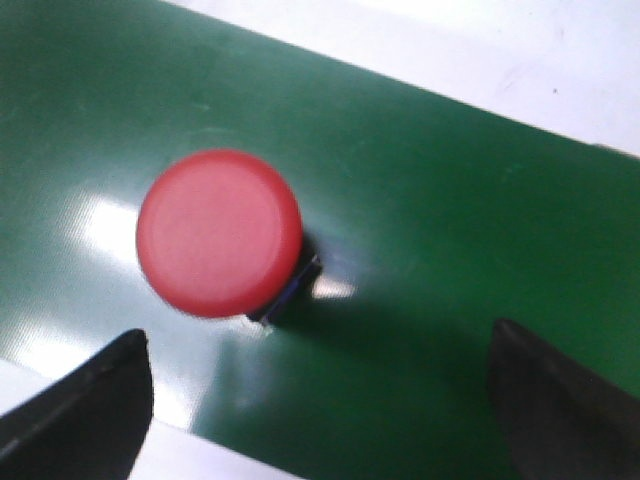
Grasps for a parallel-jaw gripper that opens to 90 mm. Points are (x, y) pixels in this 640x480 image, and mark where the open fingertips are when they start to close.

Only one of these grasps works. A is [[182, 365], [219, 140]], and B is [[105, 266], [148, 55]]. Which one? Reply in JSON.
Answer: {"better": "A", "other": "slips"}

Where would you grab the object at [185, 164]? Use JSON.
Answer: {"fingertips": [[178, 349], [306, 156]]}

